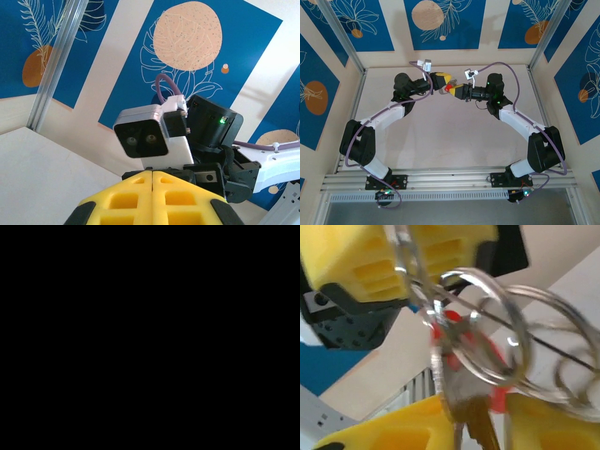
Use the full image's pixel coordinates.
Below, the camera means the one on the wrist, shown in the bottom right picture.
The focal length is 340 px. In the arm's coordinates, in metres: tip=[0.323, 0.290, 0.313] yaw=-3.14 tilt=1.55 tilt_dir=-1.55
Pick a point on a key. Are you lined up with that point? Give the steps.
Key: at (468, 411)
Where the gripper would land if it went straight down: (484, 407)
Error right in the image ≈ 0.008 m (measured parallel to the ground, though from here the point appears left of the landing spot)
Error up in the image ≈ -0.017 m
Image right, in the arm's axes = (cos(yaw), sin(yaw)) = (cos(-3.14), sin(-3.14)) = (-1.000, -0.002)
Image up, in the arm's axes = (-sin(yaw), cos(yaw)) = (0.002, -1.000)
Move = error right × image right + error up × image up = 0.008 × (-1.000, -0.002) + (-0.017) × (0.002, -1.000) = (-0.008, 0.017) m
Goal = tip + move = (0.323, 0.290) + (-0.008, 0.017) = (0.315, 0.307) m
Length of the move = √((-0.008)² + 0.017²) = 0.019 m
Lined up (within 0.02 m)? 0.019 < 0.02, so yes
